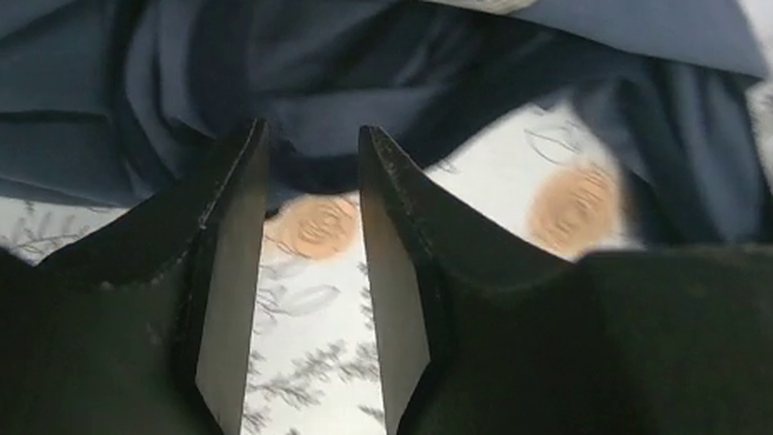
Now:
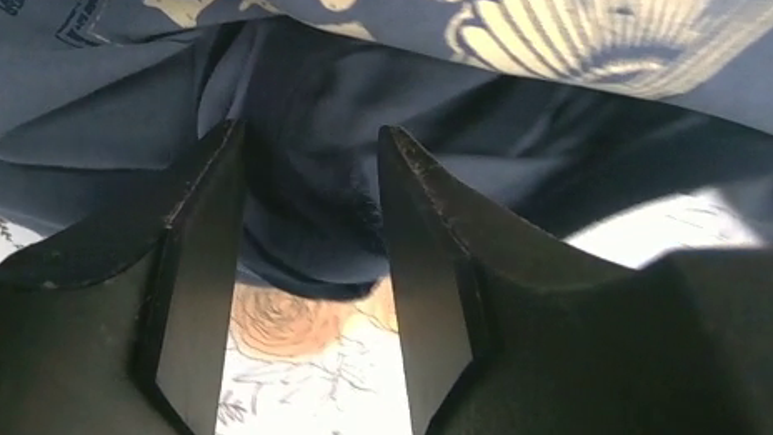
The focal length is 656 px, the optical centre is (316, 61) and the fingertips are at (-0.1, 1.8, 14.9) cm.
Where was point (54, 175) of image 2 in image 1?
out of view
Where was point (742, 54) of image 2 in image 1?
out of view
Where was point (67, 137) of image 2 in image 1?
out of view
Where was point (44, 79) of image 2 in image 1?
out of view
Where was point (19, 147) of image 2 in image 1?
out of view
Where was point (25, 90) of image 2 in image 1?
out of view
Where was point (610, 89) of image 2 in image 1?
[467, 5]
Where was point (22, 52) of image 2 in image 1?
out of view
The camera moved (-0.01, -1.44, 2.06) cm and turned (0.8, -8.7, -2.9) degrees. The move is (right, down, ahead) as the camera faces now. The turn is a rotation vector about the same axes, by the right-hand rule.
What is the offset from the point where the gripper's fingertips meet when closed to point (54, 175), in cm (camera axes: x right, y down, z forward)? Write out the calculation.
Match in image 1: out of view, so can't triangulate
Estimated depth ≈ 17.6 cm
Right of the camera = (x − centre x) × depth / focal length = (54 − 316) × 17.6 / 656 = -7.0 cm
Down from the camera = (y − centre y) × depth / focal length = (175 − 61) × 17.6 / 656 = 3.1 cm
From the fingertips = (right, down, depth) − fingertips = (-7.0, 3.1, 17.6) − (-0.1, 1.8, 14.9) = (-6.9, 1.3, 2.7) cm
Between the fingers? no
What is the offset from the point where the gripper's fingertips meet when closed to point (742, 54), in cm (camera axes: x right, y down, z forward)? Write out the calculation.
Match in image 1: out of view, so can't triangulate
Estimated depth ≈ 13.6 cm
Right of the camera = (x − centre x) × depth / focal length = (742 − 316) × 13.6 / 656 = 8.8 cm
Down from the camera = (y − centre y) × depth / focal length = (54 − 61) × 13.6 / 656 = -0.1 cm
From the fingertips = (right, down, depth) − fingertips = (8.8, -0.1, 13.6) − (-0.1, 1.8, 14.9) = (8.9, -1.9, -1.3) cm
Between the fingers? no
